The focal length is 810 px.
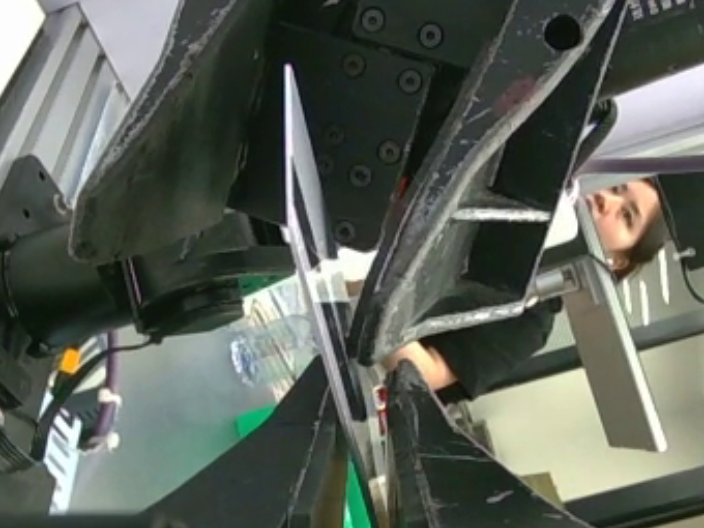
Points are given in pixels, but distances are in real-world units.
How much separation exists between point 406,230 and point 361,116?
0.070 meters

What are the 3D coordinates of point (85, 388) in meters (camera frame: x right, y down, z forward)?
(-0.161, 0.075, 0.489)

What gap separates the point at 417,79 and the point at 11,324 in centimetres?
29.4

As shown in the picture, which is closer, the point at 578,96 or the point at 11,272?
the point at 578,96

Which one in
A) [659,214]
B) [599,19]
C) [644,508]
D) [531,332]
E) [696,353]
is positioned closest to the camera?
[599,19]

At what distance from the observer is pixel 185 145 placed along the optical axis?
0.530 ft

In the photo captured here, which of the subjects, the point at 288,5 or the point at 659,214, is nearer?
the point at 288,5

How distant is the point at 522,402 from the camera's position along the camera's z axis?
519.2 cm

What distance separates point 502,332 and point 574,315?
1.421ft

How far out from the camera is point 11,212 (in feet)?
1.467

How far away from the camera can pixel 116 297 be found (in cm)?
40.7

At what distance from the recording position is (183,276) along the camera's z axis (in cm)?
37.3

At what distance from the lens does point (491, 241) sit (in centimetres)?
19.2

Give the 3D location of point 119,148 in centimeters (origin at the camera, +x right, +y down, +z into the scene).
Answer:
(-4.2, -2.1, 14.5)

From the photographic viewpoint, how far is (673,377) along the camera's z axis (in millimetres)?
4995

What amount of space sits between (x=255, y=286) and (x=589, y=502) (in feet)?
13.630

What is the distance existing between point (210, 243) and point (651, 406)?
681mm

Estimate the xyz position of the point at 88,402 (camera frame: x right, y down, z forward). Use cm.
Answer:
(-15.9, 8.4, 48.7)

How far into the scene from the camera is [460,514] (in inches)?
3.05

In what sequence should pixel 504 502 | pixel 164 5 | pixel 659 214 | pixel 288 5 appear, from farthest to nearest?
pixel 659 214
pixel 164 5
pixel 288 5
pixel 504 502

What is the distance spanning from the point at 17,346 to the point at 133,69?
1.198ft

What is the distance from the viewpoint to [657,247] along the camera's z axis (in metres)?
0.963

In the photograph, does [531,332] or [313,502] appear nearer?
[313,502]
